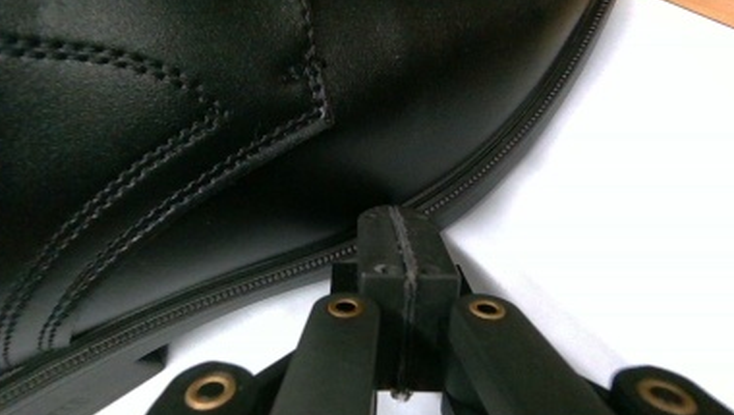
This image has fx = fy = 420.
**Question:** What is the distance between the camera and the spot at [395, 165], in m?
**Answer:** 0.098 meters

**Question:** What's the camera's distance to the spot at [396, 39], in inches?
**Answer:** 4.2 inches

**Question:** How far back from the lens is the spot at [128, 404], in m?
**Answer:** 0.124 meters

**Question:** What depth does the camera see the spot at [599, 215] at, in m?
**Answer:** 0.123 meters

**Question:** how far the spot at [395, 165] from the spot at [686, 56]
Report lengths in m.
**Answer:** 0.115 meters

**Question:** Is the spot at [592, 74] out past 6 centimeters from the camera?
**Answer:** yep

